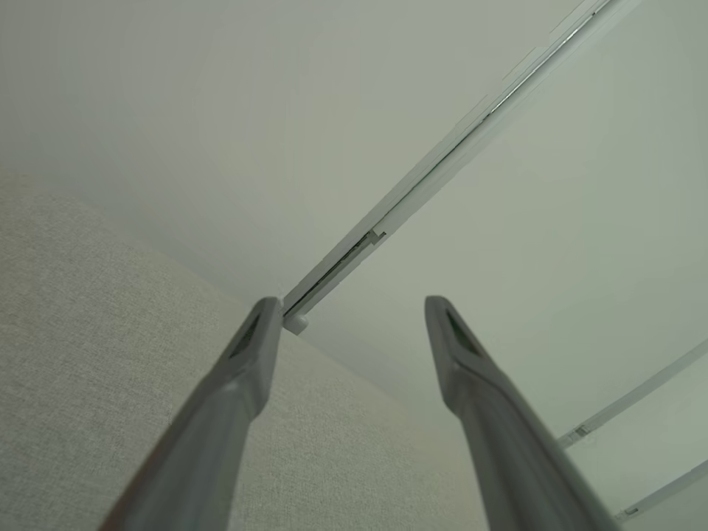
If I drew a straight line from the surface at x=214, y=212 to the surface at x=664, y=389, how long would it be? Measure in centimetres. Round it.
about 139 cm
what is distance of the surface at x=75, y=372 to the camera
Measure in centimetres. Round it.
about 22 cm
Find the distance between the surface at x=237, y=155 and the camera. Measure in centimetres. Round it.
about 65 cm
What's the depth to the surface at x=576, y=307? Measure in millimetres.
about 907 mm
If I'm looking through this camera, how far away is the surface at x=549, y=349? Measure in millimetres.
about 963 mm
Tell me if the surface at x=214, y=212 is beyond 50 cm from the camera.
yes
